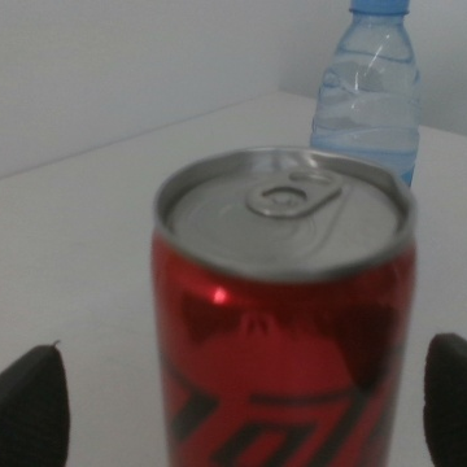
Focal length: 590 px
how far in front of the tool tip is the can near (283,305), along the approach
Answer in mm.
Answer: 82 mm
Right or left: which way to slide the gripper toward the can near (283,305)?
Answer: right
